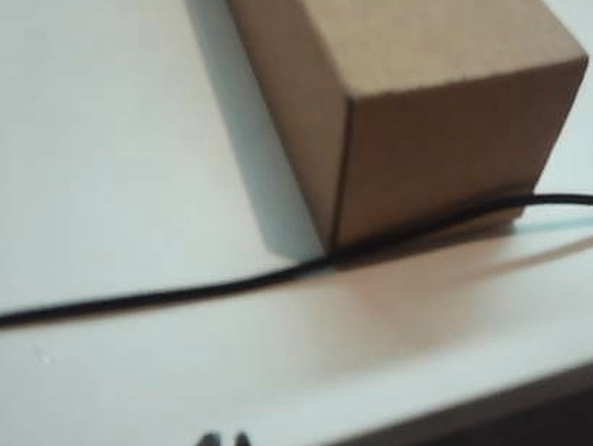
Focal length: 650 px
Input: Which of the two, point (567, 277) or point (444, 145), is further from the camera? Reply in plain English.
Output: Point (567, 277), by depth.
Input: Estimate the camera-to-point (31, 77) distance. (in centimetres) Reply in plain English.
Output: Its depth is about 24.4 centimetres.
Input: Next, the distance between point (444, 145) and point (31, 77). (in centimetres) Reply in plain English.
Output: Straight line: 15.8 centimetres.
